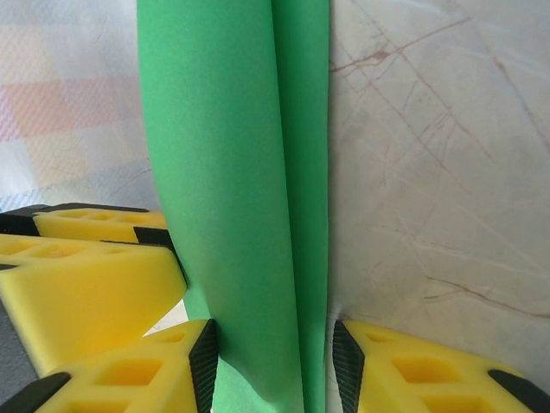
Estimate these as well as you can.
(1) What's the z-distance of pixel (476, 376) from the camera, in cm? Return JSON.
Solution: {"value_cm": 6.1}
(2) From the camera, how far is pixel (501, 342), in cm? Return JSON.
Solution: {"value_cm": 6.4}
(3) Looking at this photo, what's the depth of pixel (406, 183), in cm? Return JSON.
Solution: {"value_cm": 6.6}
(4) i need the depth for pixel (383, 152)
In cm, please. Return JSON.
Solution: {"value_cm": 6.7}
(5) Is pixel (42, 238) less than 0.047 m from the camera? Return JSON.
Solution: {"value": false}
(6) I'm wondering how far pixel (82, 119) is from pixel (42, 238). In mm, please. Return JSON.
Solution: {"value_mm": 93}
